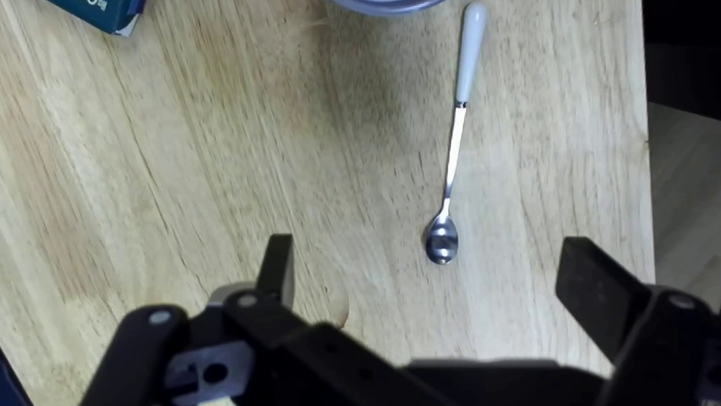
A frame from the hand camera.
Please compare the point at <650, 124> and the point at <300, 162> and say which is nearer to the camera. Answer: the point at <300, 162>
how far the point at <11, 264> from the point at <575, 173>
[cm] Answer: 42.2 cm
What's the distance from my viewpoint to the point at <501, 200> (cm)? Answer: 35.4 cm
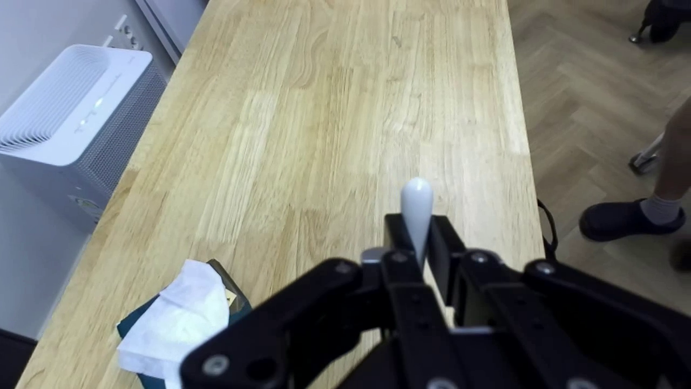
Please compare the point at <47, 131> and the point at <173, 38> and say which is nearer to the camera. Answer: the point at <47, 131>
how far the point at <47, 131> from the point at <370, 139>
[cm] Answer: 71.7 cm
What's the distance from my viewpoint to the point at <370, 139> (cm)? Answer: 52.9 cm
